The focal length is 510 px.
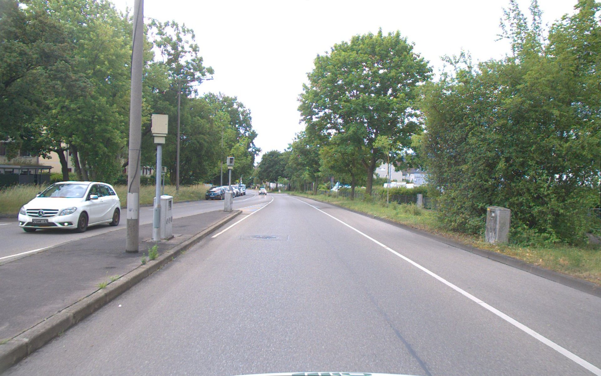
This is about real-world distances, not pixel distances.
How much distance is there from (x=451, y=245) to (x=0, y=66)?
1936 cm

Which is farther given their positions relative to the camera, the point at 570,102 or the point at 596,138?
the point at 570,102

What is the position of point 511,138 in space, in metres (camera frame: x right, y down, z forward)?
(5.46, -1.18, 13.35)

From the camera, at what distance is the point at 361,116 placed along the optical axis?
38.4 meters

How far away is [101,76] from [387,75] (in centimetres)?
2039

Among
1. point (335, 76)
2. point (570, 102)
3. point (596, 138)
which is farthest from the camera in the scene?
point (335, 76)

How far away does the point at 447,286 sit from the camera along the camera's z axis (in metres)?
8.03

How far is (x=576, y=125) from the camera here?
39.6ft

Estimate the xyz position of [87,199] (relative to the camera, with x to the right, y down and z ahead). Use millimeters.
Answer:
(-6975, 448, 16173)

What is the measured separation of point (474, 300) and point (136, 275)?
5.00 m

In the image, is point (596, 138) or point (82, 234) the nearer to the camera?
point (596, 138)

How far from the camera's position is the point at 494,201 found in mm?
15401

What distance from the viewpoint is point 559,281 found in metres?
8.69

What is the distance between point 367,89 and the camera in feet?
127

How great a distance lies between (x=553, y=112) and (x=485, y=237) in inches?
138

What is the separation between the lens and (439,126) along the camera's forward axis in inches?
641

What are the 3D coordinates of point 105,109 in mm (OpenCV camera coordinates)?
(-13494, -4844, 34173)

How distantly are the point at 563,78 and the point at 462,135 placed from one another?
9.58 ft

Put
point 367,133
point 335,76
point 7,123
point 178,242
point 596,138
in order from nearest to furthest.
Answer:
1. point 178,242
2. point 596,138
3. point 7,123
4. point 367,133
5. point 335,76

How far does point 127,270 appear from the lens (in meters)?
8.07

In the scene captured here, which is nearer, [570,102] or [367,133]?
[570,102]

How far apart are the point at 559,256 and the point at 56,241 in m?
11.9

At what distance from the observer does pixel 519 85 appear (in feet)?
48.9
